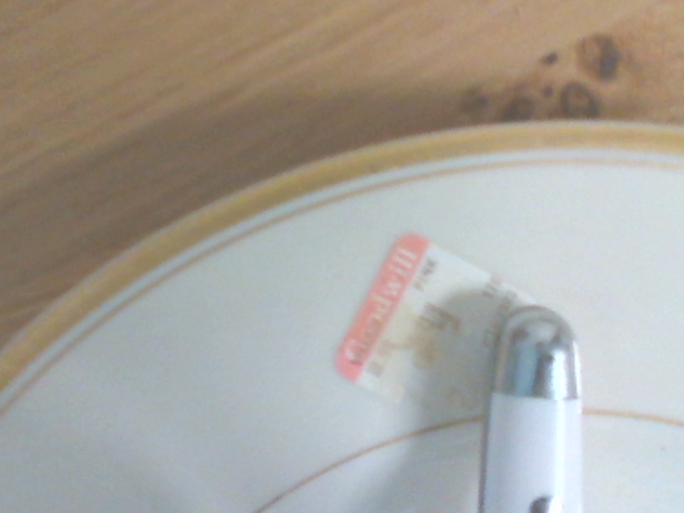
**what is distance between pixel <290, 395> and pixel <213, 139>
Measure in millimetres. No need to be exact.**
49

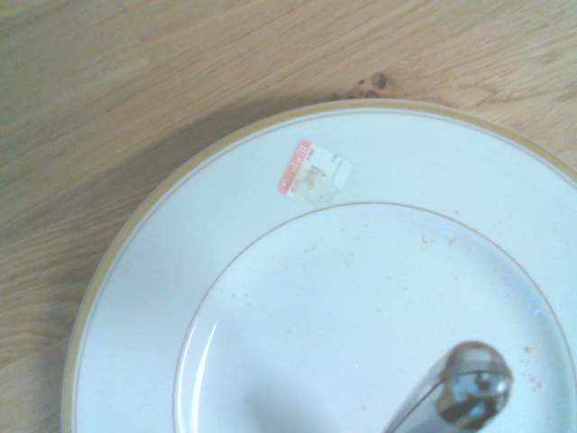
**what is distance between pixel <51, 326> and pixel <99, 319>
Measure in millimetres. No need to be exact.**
42

